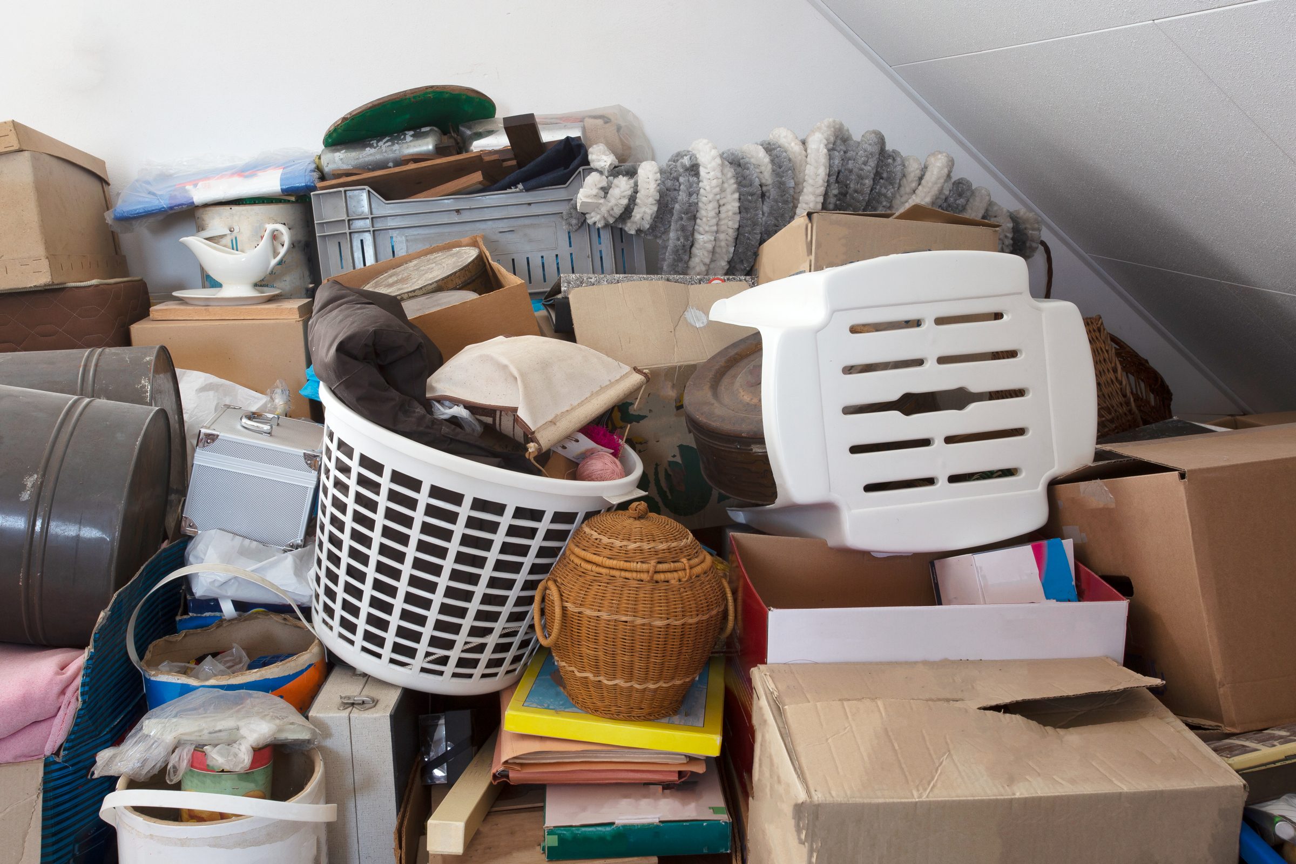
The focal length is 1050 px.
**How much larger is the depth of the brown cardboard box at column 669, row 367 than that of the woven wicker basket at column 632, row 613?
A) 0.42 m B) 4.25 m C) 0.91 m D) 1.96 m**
A) 0.42 m

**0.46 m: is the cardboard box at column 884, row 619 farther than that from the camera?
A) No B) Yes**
B) Yes

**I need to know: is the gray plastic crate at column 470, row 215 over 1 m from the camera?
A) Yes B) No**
A) Yes

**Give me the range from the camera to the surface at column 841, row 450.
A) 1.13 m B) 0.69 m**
A) 1.13 m

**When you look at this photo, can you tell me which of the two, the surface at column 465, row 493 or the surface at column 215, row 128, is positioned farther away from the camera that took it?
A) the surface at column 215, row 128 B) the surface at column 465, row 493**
A) the surface at column 215, row 128

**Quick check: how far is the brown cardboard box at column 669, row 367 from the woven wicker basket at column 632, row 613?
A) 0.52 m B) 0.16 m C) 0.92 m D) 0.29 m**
A) 0.52 m

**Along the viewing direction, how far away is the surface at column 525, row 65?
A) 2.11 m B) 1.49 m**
A) 2.11 m

